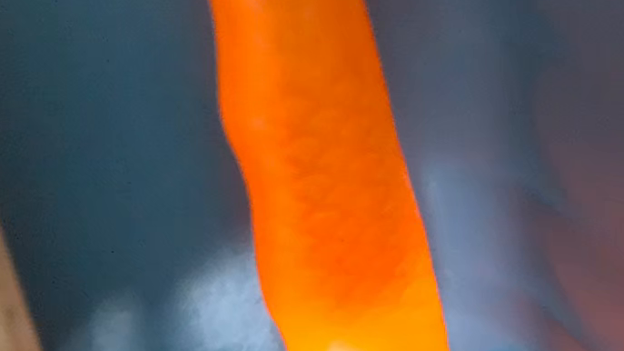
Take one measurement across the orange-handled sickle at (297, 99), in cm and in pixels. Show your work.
True size: about 2.1 cm
Edge pixels: (223, 118), (383, 79)
Apparent size = sqrt((383 - 223)^2 + (118 - 79)^2) = 165 px
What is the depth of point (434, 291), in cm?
10.3
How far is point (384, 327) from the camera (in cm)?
9.6
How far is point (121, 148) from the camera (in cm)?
8.5
